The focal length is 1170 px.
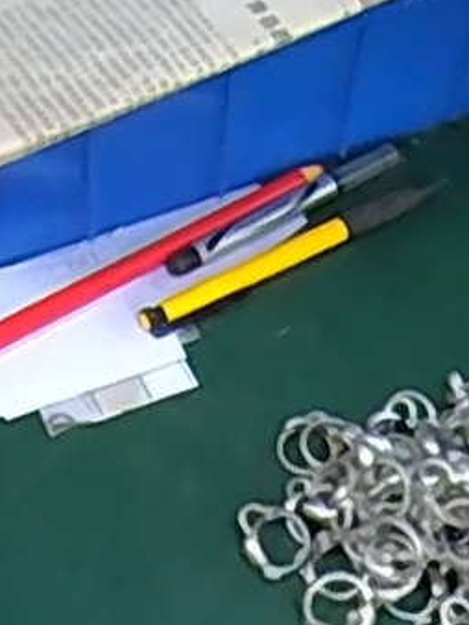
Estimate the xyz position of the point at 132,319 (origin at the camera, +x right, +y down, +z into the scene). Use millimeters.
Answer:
(-36, 3, 414)

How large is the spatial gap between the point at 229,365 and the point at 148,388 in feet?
0.098

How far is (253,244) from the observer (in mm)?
435

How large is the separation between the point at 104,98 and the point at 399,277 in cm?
14.4

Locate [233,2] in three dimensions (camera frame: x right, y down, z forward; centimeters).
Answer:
(0.0, -9.7, 36.4)

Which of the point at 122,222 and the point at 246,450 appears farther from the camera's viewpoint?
the point at 122,222

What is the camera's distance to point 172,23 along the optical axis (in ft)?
1.187

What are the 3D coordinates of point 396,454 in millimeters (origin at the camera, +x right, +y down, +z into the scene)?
(48, 43, 358)

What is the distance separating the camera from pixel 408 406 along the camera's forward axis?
383mm

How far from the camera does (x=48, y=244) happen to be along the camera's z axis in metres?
0.435

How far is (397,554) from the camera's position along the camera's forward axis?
13.91 inches

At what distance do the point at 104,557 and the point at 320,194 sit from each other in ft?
0.557

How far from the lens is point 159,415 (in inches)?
15.57

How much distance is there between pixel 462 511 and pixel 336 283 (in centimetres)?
11.2

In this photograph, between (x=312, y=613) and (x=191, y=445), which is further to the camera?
(x=191, y=445)

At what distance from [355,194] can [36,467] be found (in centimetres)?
16.6

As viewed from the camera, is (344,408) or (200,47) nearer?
(200,47)

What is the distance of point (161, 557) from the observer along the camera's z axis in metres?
0.360

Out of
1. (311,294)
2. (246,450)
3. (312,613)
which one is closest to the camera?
(312,613)

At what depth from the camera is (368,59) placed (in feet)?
1.415

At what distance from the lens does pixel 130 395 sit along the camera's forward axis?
1.305 ft

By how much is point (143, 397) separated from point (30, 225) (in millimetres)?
83

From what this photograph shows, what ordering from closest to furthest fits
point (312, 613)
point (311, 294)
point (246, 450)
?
point (312, 613)
point (246, 450)
point (311, 294)
